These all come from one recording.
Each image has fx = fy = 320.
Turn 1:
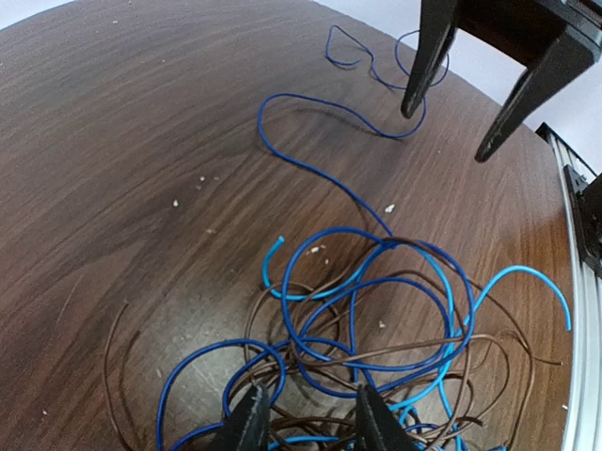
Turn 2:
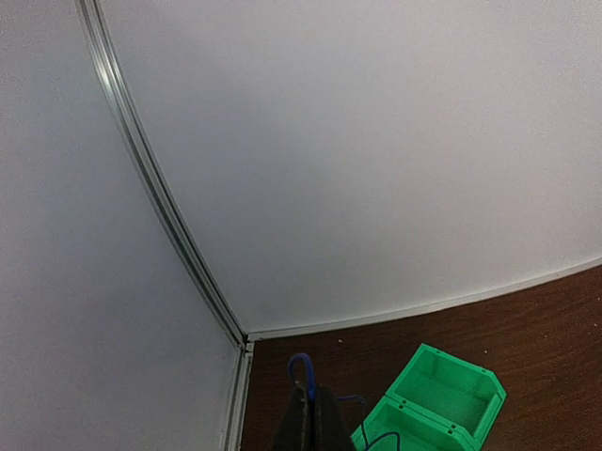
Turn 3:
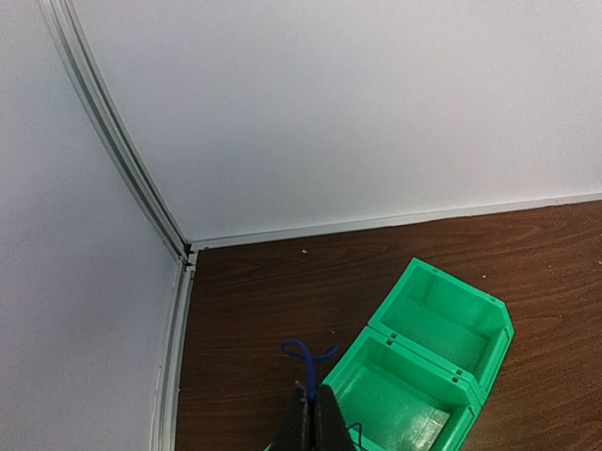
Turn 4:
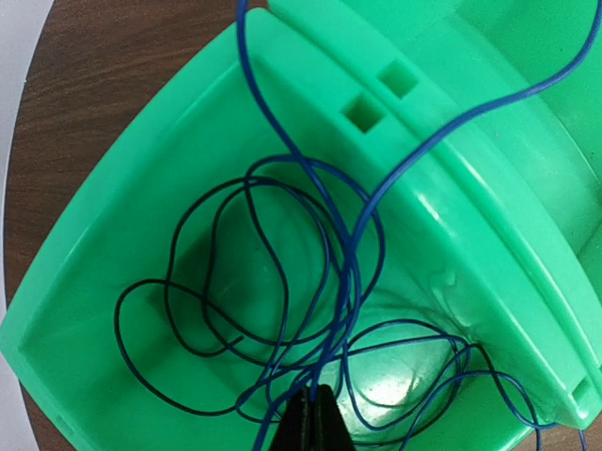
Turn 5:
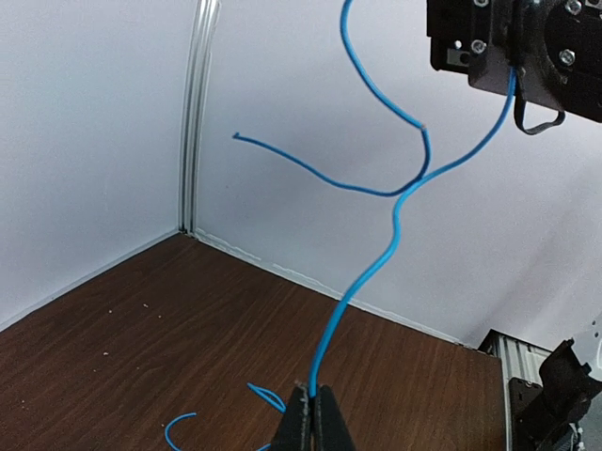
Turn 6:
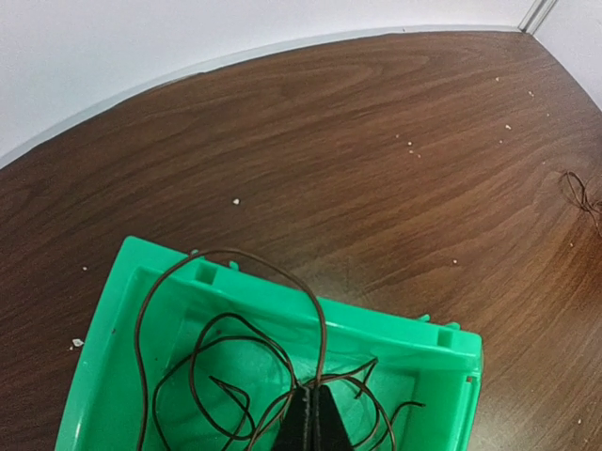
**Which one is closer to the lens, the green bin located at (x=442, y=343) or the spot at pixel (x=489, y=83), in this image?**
green bin located at (x=442, y=343)

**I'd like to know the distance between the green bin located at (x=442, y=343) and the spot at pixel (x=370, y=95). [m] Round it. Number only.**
0.22

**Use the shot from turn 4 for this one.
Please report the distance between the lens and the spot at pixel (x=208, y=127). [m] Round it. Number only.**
0.07

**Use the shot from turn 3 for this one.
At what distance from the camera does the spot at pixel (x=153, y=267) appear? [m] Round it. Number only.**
0.51

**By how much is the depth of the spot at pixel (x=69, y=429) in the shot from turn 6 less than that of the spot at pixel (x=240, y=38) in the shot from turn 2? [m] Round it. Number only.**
0.33

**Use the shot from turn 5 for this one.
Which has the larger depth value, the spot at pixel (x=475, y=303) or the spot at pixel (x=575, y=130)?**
spot at pixel (x=475, y=303)

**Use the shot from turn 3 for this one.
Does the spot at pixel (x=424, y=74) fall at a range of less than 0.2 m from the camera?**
no

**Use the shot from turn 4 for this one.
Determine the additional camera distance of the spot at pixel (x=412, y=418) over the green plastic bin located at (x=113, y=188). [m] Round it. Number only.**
0.07

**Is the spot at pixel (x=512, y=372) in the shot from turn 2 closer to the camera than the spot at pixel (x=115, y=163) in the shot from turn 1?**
no

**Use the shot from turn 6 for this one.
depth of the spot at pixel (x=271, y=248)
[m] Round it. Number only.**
0.19

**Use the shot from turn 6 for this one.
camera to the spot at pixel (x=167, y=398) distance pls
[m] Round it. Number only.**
0.15

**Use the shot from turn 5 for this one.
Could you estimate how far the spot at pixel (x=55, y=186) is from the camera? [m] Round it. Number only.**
0.38

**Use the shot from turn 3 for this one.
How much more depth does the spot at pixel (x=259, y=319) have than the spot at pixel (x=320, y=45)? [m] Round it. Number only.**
0.12

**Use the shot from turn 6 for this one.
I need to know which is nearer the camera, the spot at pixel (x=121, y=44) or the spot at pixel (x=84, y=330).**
spot at pixel (x=84, y=330)

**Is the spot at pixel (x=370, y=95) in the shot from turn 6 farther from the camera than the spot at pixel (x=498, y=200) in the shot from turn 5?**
no

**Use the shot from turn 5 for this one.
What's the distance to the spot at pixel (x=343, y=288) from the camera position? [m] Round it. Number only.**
0.63

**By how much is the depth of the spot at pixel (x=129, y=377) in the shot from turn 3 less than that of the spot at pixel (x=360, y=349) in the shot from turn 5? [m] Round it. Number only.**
0.09

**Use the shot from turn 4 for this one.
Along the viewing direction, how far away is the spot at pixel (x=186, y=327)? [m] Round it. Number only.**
0.13

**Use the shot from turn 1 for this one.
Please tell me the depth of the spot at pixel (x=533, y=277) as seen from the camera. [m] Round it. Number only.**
0.20

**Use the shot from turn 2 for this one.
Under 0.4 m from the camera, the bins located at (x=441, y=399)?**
no

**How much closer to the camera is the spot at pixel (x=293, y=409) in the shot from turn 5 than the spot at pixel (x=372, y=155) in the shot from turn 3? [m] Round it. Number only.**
0.41

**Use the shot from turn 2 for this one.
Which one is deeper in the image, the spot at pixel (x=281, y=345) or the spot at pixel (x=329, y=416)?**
spot at pixel (x=281, y=345)

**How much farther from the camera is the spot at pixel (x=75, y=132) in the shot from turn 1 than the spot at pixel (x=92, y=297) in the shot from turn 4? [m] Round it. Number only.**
0.08

